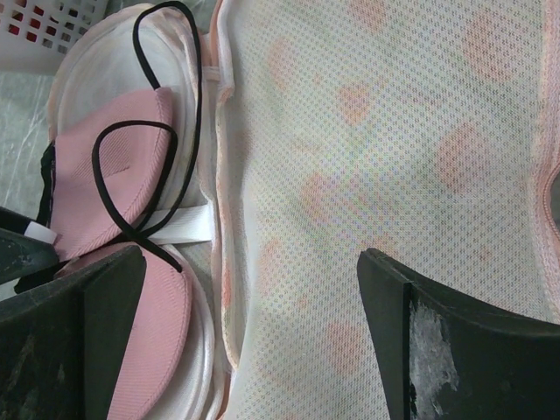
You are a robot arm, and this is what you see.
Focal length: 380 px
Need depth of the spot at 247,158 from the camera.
23.4 centimeters
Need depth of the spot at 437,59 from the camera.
17.4 centimeters
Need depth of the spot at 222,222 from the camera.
22.4 centimeters
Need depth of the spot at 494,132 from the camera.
16.0 centimeters
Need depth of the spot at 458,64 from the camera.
16.9 centimeters
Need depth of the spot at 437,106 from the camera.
17.4 centimeters
